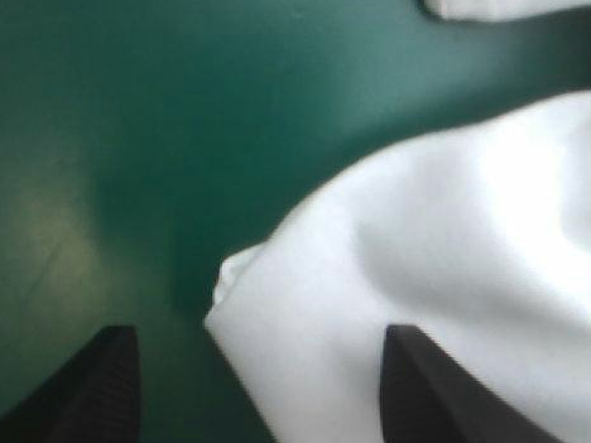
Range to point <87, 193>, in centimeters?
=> 13.8 centimeters
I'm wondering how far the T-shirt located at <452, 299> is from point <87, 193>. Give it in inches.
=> 3.2 inches
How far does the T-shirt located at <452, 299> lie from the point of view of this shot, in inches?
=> 5.0 inches
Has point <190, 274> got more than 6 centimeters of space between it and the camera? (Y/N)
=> Y
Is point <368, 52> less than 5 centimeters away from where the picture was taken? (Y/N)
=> N
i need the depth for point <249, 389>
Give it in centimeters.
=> 13.9 centimeters
